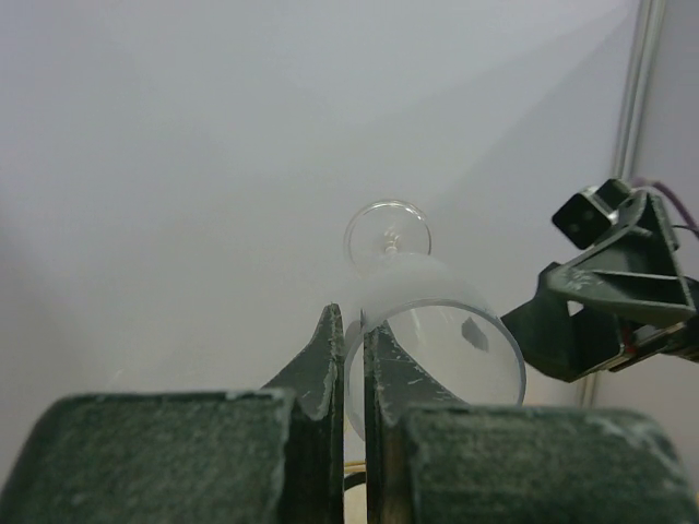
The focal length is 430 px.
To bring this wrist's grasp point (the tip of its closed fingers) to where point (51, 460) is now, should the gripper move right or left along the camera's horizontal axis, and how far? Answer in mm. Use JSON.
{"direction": "left", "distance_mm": 23}

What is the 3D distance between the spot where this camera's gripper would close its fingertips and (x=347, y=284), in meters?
0.545

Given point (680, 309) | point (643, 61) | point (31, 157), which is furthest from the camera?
point (643, 61)

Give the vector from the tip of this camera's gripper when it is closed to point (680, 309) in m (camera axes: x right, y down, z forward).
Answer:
(0.184, 0.007, 0.090)

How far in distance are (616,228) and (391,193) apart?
0.433 m

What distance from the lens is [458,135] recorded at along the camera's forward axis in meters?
0.725

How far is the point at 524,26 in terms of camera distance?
2.419 ft

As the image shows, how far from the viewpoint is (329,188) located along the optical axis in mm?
646

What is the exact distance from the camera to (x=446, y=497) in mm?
30

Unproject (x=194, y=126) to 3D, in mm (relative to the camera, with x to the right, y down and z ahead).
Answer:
(-207, -176, 549)

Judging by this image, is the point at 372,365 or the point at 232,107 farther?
the point at 232,107

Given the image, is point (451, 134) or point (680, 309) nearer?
point (680, 309)

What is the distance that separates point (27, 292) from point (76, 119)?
215 millimetres

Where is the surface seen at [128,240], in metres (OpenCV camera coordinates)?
(-0.291, -0.028, 0.544)

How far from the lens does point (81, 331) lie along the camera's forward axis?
54.4cm

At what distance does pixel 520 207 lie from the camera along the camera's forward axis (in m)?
0.818

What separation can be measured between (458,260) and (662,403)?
1.700ft

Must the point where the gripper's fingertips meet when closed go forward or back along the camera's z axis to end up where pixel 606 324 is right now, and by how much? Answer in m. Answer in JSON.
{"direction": "forward", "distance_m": 0.147}

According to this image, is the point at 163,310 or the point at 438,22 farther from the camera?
the point at 438,22

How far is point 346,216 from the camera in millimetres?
669

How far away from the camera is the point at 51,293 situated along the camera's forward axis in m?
0.521

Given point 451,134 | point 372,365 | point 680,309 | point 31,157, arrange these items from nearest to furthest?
1. point 372,365
2. point 680,309
3. point 31,157
4. point 451,134

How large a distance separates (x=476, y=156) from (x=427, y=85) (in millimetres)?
155

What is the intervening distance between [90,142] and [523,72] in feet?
2.283

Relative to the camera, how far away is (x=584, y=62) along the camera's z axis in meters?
0.815

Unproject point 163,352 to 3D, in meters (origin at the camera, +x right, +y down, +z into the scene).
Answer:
(-0.268, 0.125, 0.593)

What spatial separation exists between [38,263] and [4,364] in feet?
0.430
